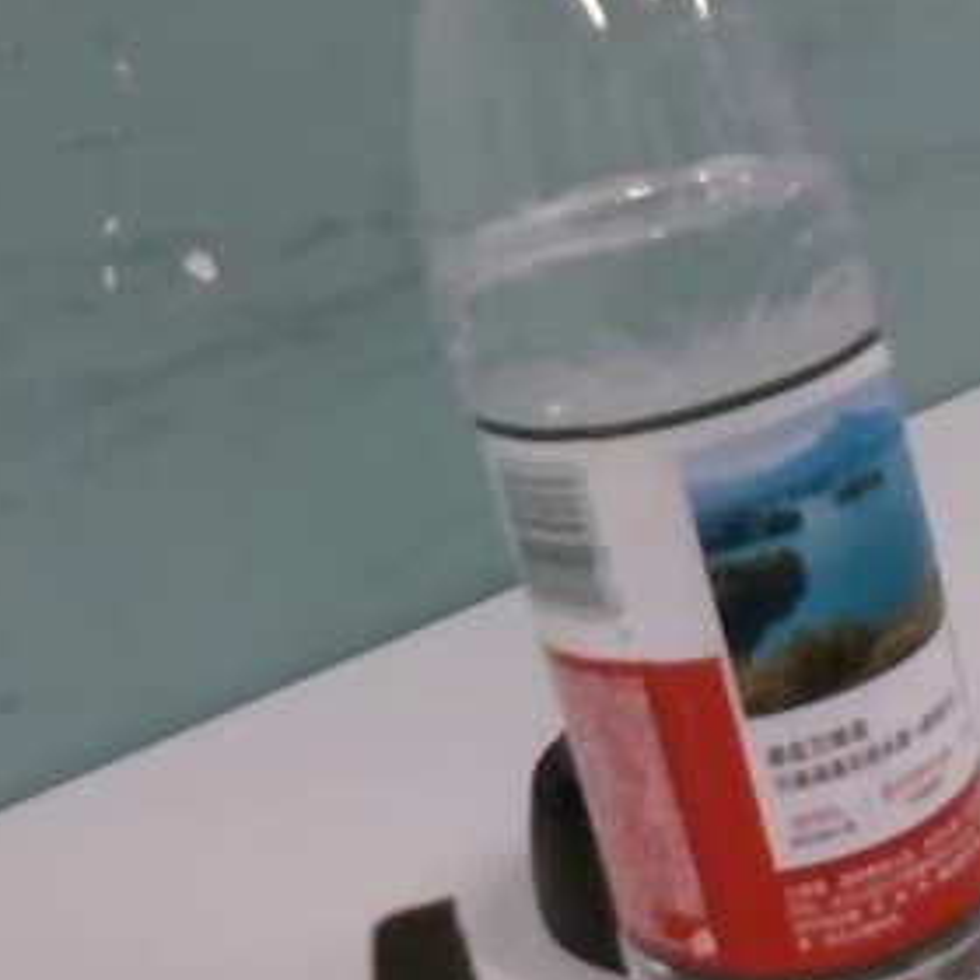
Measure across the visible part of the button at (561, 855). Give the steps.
Physical size ≈ 4.1 cm
Edge pixels: (538, 760), (589, 964)
Size in the image = √((589 − 538)² + (964 − 760)²) = 210 px
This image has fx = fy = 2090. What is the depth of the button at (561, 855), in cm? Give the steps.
Distance from the camera = focal length × physical size ÷ size in the image = 2090 × 4.1 ÷ 210 = 40.8 cm
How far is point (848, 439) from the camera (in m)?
0.296
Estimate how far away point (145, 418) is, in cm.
58.0
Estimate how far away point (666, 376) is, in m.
0.290
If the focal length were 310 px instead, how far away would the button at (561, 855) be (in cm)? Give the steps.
Distance from the camera = focal length × physical size ÷ size in the image = 310 × 4.1 ÷ 210 = 6.1 cm
